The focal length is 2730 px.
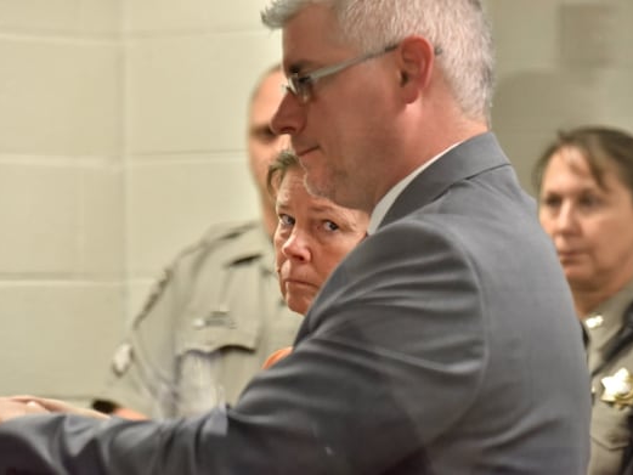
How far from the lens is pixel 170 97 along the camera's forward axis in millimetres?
5848

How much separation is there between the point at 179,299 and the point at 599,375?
837 millimetres

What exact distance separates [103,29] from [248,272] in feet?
3.33

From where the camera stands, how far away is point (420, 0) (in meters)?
2.75

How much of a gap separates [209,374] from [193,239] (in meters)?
0.78

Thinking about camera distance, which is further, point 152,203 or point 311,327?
point 152,203

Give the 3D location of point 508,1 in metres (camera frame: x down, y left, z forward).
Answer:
(-0.52, -0.42, 5.98)

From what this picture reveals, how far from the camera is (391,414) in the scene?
236 centimetres

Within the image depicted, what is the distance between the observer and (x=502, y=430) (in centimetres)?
245

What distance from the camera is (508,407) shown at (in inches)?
96.6

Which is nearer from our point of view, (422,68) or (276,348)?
(422,68)

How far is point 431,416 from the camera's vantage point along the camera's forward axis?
2.39m

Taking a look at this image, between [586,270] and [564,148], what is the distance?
0.33 meters

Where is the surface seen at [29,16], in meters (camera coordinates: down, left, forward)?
(-0.47, 0.61, 5.80)

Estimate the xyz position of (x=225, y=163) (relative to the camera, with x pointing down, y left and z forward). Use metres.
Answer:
(-0.16, 0.19, 5.82)

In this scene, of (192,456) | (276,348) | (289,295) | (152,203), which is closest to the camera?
(192,456)

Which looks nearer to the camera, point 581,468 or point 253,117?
point 581,468

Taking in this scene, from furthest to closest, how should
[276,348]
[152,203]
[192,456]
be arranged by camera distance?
1. [152,203]
2. [276,348]
3. [192,456]

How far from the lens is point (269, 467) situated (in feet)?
7.84

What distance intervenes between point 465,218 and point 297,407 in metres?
0.28

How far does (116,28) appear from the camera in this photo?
5.93 meters

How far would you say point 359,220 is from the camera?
3.55 m

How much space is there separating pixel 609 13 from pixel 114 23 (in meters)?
1.09
